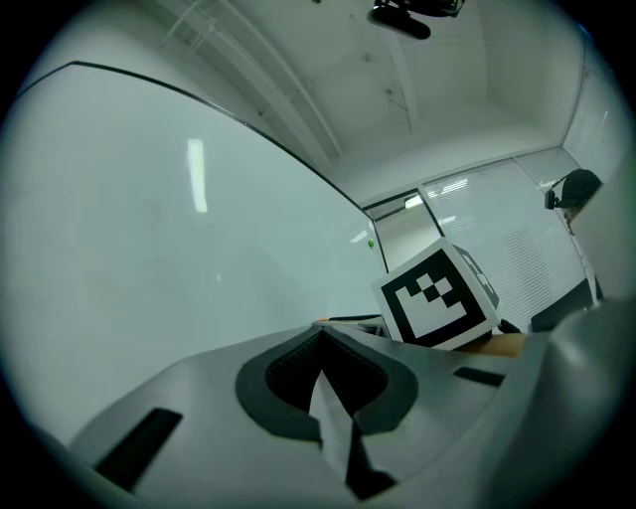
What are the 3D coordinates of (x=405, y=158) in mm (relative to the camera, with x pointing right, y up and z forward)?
(990, 1080, 1400)

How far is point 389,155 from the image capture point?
1524 millimetres

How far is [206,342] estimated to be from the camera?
10.3cm

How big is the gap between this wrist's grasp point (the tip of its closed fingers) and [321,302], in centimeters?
11.8

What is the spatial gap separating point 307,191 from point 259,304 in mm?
261

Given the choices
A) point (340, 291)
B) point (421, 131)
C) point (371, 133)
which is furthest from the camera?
point (371, 133)

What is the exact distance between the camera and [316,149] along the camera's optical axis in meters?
1.704

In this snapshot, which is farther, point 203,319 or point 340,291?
point 340,291

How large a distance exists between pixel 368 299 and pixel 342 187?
163.5 centimetres

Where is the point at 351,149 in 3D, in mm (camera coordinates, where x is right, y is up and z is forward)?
(460, 1477, 1862)

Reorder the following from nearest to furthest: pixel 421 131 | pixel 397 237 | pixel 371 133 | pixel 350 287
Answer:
pixel 350 287 → pixel 421 131 → pixel 371 133 → pixel 397 237

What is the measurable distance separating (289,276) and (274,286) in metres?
0.028

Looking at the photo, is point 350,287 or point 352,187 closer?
point 350,287

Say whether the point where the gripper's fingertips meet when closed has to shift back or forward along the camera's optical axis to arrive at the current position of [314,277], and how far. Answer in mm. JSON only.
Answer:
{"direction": "forward", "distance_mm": 125}

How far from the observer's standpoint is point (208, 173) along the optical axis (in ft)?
0.525

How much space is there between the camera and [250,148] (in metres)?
0.238

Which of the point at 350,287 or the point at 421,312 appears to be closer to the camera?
the point at 421,312

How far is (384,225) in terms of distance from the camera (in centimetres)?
314.1

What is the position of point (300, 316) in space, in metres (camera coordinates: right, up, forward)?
(-0.024, -0.083, 0.187)

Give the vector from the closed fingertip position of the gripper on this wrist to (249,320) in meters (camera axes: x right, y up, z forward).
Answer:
(-0.080, -0.017, 0.031)

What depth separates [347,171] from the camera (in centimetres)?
175.0

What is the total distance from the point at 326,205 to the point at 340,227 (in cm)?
6.5

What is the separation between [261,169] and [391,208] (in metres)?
3.268

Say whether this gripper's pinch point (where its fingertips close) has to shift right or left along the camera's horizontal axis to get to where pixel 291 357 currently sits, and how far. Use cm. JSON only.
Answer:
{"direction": "left", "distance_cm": 2.2}

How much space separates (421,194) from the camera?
1199 millimetres

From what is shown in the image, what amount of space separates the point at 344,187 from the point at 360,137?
0.965m

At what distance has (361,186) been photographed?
1.563 metres
